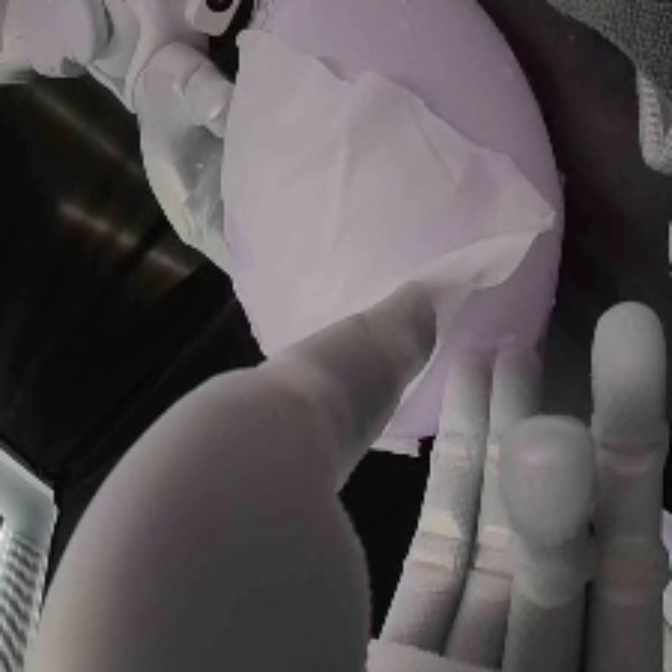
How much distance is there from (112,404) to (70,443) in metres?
0.23

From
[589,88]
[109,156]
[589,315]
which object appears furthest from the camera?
[109,156]

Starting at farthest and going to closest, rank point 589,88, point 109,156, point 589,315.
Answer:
point 109,156 > point 589,315 > point 589,88

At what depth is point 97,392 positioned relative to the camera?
1.23 metres

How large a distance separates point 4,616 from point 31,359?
65.9 cm

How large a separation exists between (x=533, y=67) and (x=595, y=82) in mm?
38

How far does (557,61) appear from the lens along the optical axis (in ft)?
0.45

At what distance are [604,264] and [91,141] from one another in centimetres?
113.3

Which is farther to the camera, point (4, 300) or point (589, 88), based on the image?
point (4, 300)

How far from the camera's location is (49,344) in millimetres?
1115

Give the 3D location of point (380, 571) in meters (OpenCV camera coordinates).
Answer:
(0.070, 0.294, 0.583)

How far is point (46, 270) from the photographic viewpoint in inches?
40.42

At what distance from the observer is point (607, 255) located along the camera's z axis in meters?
0.15

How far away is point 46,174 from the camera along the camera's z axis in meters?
0.92

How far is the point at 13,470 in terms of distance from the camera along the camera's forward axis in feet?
3.91

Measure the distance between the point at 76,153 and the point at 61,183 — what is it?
80 mm

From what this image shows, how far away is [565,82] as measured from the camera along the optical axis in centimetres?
13.7

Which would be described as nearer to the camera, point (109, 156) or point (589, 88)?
point (589, 88)

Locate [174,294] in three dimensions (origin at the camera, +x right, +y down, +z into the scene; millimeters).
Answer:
(-477, -113, 1173)

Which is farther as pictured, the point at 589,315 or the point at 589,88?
the point at 589,315

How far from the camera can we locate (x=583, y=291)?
185 mm

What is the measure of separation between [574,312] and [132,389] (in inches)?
52.66

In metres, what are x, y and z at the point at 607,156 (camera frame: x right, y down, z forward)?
(0.100, -0.060, 0.132)
